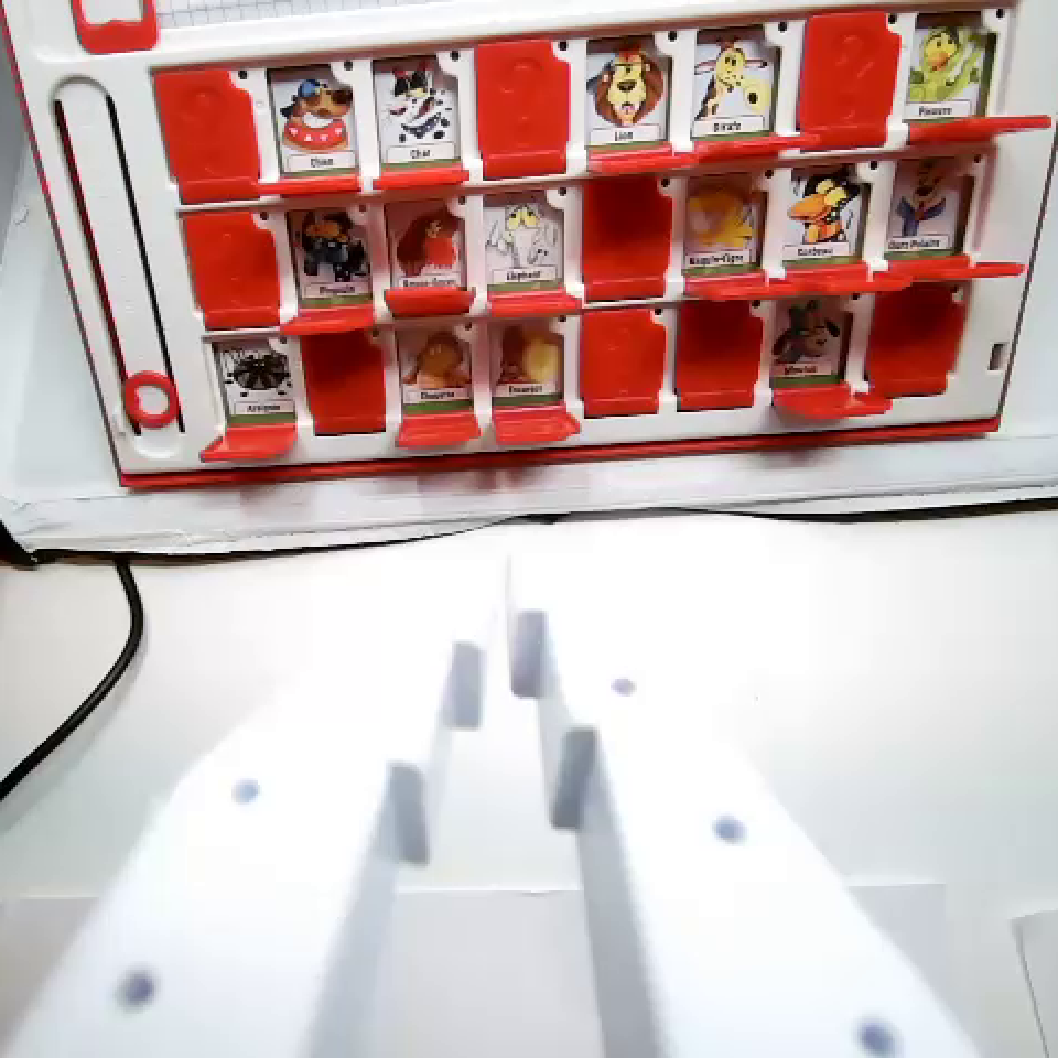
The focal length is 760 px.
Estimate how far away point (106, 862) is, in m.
0.254
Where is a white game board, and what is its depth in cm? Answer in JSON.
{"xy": [65, 265], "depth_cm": 25.3}
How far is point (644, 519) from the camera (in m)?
0.286
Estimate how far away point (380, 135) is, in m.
0.241
